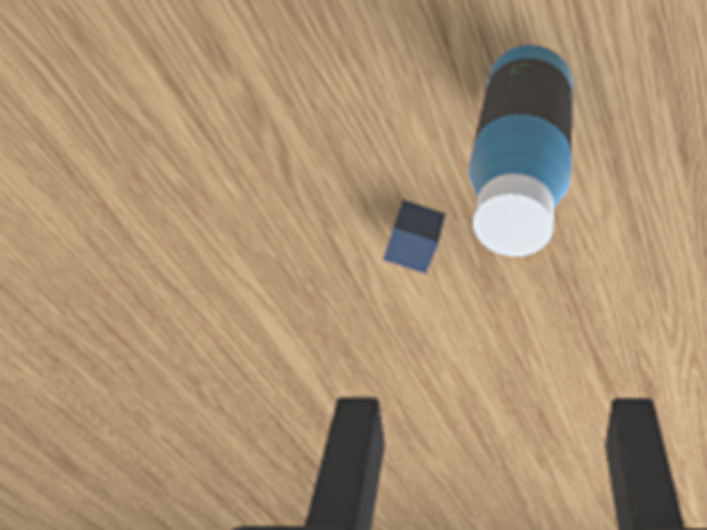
[request] How far would I have to move to get from the bottle at (522, 149) to the block at (415, 236) in a straight line (cm)? Leave out the unit.
[reply] 13.4
[request] What distance is the bottle at (522, 149) from the camera at (cm)? Leave out the unit.
[reply] 24.9
[request] is the spot at pixel (19, 382) behind the spot at pixel (195, 247) depth-wise
[reply] Yep.
[request] What's the distance from my viewpoint to the block at (415, 236) (cm)? Leave out the unit.
[reply] 37.7
[request] Compared with the spot at pixel (197, 26), is the spot at pixel (257, 423) closer to the camera?
[reply] Nope.
[request] Report the depth value at the spot at pixel (21, 243). I need it in cm. Leave out the unit.
[reply] 51.0
[request] The spot at pixel (346, 359) and the spot at pixel (170, 110): which is further from the camera?
[reply] spot at pixel (346, 359)
[request] The spot at pixel (19, 382) to the spot at pixel (257, 423), how far (cm)? Leave out the unit.
[reply] 20.4
